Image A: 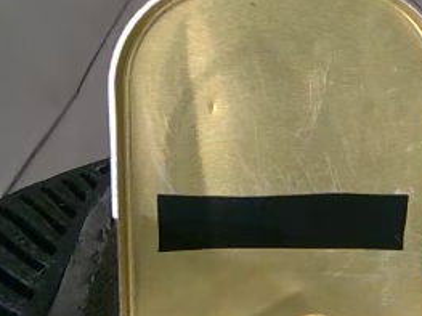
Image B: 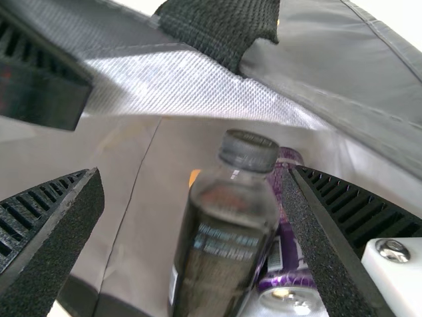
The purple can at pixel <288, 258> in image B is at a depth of 18.9 cm.
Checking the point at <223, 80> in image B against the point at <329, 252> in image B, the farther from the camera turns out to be the point at <223, 80> in image B.
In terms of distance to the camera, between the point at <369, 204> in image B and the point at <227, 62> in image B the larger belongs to the point at <227, 62> in image B.
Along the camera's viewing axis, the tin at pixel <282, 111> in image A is 10.1 cm out.
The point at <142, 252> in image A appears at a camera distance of 10.6 cm.
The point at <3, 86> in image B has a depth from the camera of 9.1 cm.
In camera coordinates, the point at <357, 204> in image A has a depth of 10.1 cm.
